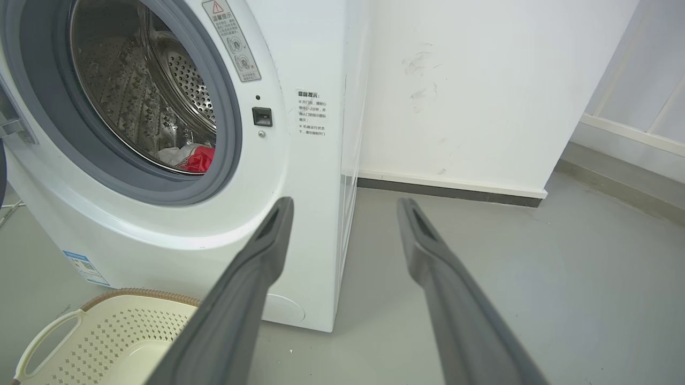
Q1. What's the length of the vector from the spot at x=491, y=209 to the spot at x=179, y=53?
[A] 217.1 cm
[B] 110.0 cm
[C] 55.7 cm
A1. B

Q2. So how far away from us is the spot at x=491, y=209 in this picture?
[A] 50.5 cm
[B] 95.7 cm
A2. B

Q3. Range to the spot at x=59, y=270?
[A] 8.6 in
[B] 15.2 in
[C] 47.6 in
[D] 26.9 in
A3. D

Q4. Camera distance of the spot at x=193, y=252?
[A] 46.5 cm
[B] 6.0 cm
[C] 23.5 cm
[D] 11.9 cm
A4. A

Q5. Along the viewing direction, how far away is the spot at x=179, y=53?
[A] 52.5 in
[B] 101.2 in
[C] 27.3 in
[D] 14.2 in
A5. C

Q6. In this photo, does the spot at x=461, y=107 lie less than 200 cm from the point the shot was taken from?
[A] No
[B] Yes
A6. B

